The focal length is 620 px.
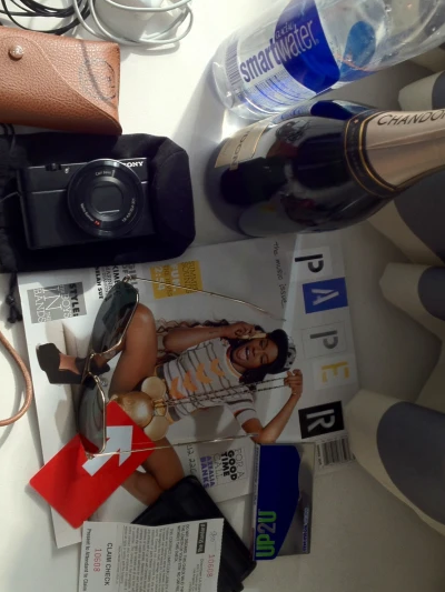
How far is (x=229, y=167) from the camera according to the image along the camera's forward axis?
67 centimetres

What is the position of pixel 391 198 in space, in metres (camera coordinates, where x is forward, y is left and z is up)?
(0.56, -0.15, 0.09)

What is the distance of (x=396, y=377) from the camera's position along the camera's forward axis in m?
0.84

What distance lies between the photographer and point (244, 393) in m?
0.72

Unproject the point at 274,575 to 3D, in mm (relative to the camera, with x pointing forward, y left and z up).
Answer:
(764, -62, -338)

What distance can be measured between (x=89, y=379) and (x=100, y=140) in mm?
259

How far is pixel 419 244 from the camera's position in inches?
29.8

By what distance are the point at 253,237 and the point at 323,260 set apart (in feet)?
0.35

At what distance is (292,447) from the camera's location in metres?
0.76

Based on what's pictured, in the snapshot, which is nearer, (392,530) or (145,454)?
(145,454)

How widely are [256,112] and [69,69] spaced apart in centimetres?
22

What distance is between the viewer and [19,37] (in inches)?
23.4

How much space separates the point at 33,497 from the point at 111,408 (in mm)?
132

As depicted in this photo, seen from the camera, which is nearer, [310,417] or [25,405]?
[25,405]

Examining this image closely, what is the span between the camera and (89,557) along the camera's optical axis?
0.68 metres

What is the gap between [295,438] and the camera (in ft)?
2.52

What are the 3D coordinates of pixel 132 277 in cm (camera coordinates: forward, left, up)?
(70, 10, 2)

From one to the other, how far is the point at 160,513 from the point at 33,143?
0.43 metres

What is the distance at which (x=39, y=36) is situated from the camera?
60 centimetres

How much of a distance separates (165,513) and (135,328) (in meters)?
0.22
